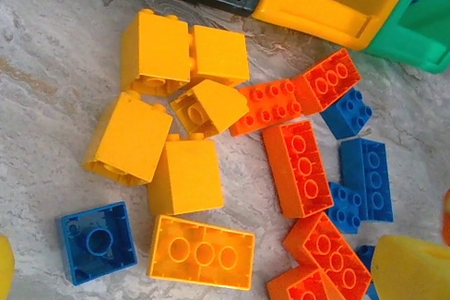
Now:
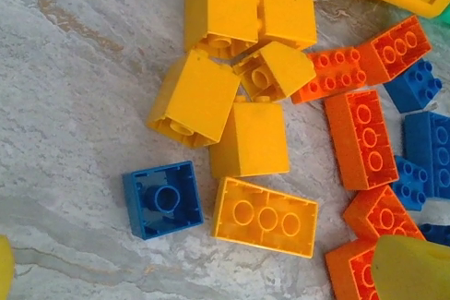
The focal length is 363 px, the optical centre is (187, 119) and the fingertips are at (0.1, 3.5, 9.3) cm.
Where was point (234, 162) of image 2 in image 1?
[168, 200]
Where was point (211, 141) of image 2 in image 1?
[144, 181]
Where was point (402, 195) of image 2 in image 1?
[337, 220]
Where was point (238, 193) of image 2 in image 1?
[174, 230]
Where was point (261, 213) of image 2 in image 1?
[198, 248]
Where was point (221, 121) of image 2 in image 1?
[153, 161]
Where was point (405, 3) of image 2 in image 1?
[333, 37]
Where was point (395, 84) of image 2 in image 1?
[329, 113]
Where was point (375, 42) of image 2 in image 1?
[308, 75]
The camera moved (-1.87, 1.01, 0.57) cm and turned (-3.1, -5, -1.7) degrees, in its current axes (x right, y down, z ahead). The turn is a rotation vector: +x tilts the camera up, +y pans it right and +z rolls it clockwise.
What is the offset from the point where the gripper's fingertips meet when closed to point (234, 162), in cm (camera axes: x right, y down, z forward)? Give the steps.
Match in image 1: (168, 200)
Lens distortion: small
Corrected for the turn = (168, 200) rotated by (3.1, 5, 1.7) degrees = (198, 179)
Disparity in x = 198 - 234 = -36 px
Pixels from centre = 198 - 187 = 11 px
Depth = (focal length × move right - pixels from centre × move ahead) / disparity = (363 × (-1.87) - 11 × 0.57) / (-36) = (-678.81 - 6.27) / (-36) = -685.08 / (-36) = 19.0 cm
Right of the camera = (x - centre x) × depth / focal length = (234 - 187) × 19.0 / 363 = 2.5 cm
Down from the camera = (y - centre y) × depth / focal length = (162 - 119) × 19.0 / 363 = 2.3 cm
From the fingertips = (right, down, depth) - fingertips = (2.5, 2.3, 19.0) - (0.1, 3.5, 9.3) = (2.4, -1.2, 9.7) cm
Between the fingers? no
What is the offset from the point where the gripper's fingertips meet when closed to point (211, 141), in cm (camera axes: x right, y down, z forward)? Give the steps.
Match in image 1: (144, 181)
Lens distortion: small
Corrected for the turn = (144, 181) rotated by (3.1, 5, 1.7) degrees = (175, 160)
Disparity in x = 175 - 211 = -36 px
Pixels from centre = 175 - 187 = -12 px
Depth = (focal length × move right - pixels from centre × move ahead) / disparity = (363 × (-1.87) - (-12) × 0.57) / (-36) = (-678.81 - (-6.84)) / (-36) = -671.97 / (-36) = 18.7 cm
Right of the camera = (x - centre x) × depth / focal length = (211 - 187) × 18.7 / 363 = 1.2 cm
Down from the camera = (y - centre y) × depth / focal length = (141 - 119) × 18.7 / 363 = 1.1 cm
From the fingertips = (right, down, depth) - fingertips = (1.2, 1.1, 18.7) - (0.1, 3.5, 9.3) = (1.1, -2.4, 9.4) cm
Between the fingers? no
